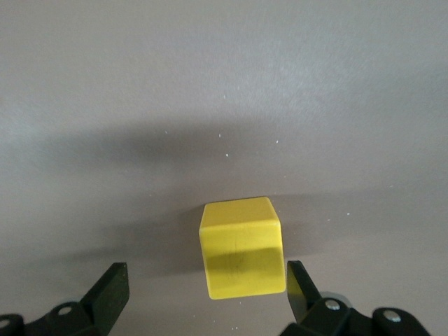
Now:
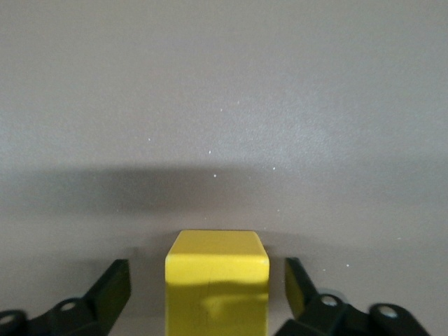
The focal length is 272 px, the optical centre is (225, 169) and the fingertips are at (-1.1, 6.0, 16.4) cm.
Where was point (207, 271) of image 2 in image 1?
[233, 237]
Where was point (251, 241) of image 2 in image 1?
[264, 207]
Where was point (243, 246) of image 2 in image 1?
[258, 212]
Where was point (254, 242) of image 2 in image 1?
[267, 208]
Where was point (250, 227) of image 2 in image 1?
[262, 193]
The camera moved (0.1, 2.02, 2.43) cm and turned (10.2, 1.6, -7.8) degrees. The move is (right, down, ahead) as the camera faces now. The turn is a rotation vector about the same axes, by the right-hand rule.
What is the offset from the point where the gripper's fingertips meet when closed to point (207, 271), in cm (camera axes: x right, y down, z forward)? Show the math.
In image 1: (233, 237)
Lens distortion: small
With the camera's turn undone = (233, 237) rotated by (-10.2, -1.6, 7.8) degrees = (212, 291)
Shift in y = 291 - 271 = 20 px
Pixels from centre = 291 - 169 = 122 px
Depth = (focal length * move down - pixels from centre * move ahead) / shift = (272 * 2.02 - 122 * 2.43) / 20 = (549.44 - 296.46) / 20 = 252.98 / 20 = 12.6 cm
Right of the camera = (x - centre x) * depth / focal length = (207 - 225) * 12.6 / 272 = -0.8 cm
Down from the camera = (y - centre y) * depth / focal length = (271 - 169) * 12.6 / 272 = 4.7 cm
From the fingertips = (right, down, depth) - fingertips = (-0.8, 4.7, 12.6) - (-1.1, 6.0, 16.4) = (0.3, -1.3, -3.8) cm
Between the fingers? maybe
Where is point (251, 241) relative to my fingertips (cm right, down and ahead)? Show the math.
In image 1: (264, 207)
Lens distortion: small
With the camera's turn undone = (264, 207) rotated by (-10.2, -1.6, 7.8) degrees = (249, 263)
Shift in y = 263 - 241 = 22 px
Pixels from centre = 263 - 169 = 94 px
Depth = (focal length * move down - pixels from centre * move ahead) / shift = (272 * 2.02 - 94 * 2.43) / 22 = (549.44 - 228.42) / 22 = 321.02 / 22 = 14.6 cm
Right of the camera = (x - centre x) * depth / focal length = (251 - 225) * 14.6 / 272 = 1.4 cm
Down from the camera = (y - centre y) * depth / focal length = (241 - 169) * 14.6 / 272 = 3.9 cm
From the fingertips = (right, down, depth) - fingertips = (1.4, 3.9, 14.6) - (-1.1, 6.0, 16.4) = (2.5, -2.1, -1.8) cm
Between the fingers? no
